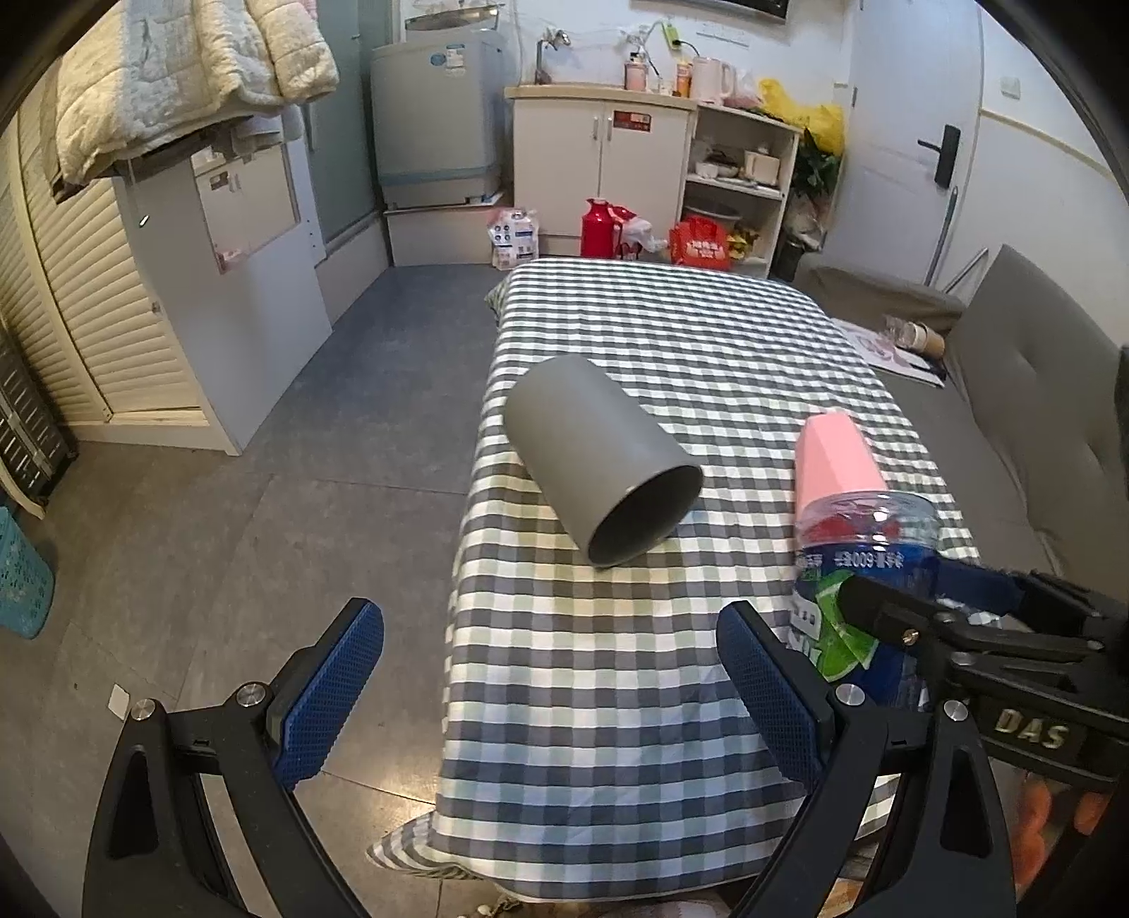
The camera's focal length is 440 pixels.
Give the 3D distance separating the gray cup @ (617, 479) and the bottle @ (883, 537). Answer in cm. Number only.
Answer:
11.3
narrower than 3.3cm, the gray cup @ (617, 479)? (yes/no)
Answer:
no
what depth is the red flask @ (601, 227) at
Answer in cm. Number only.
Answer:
133.1
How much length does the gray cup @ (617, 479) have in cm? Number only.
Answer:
11.7
